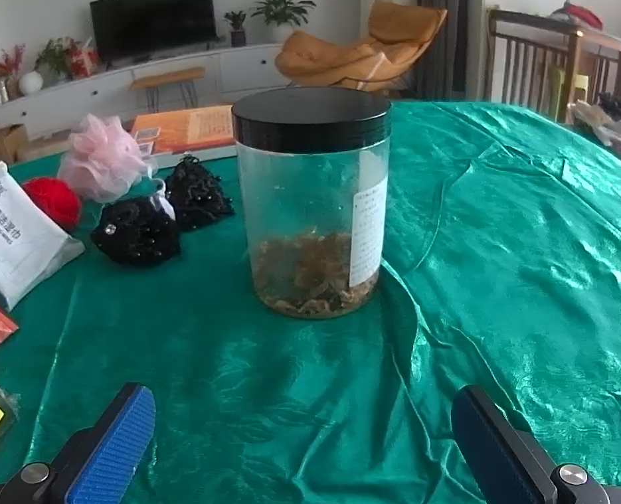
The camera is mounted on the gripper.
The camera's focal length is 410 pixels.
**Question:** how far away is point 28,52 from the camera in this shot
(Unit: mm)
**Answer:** 2237

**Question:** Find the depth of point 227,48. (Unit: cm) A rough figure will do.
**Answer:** 252

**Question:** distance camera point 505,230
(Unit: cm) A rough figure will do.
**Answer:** 30

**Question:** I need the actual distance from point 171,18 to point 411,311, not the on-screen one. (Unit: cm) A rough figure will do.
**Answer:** 291

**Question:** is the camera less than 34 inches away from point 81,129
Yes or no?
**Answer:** Yes.

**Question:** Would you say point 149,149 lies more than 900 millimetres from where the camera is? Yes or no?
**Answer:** No.

